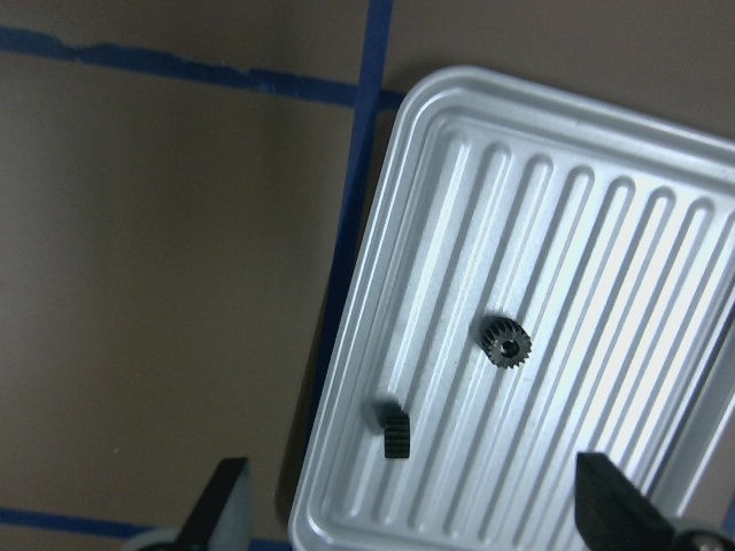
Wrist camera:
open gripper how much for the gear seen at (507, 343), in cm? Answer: 2.3 cm
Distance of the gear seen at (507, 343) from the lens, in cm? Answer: 25.1 cm
